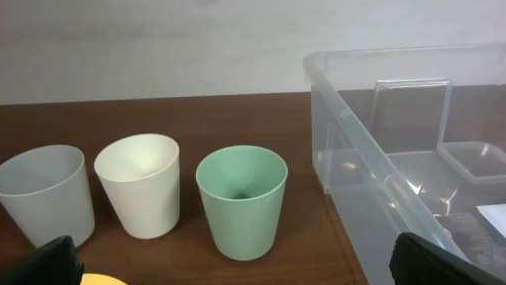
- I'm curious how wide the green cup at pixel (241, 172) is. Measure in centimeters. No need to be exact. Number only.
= 7
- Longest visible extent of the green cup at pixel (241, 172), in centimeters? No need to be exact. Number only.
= 10
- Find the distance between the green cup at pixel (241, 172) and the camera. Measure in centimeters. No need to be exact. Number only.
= 32
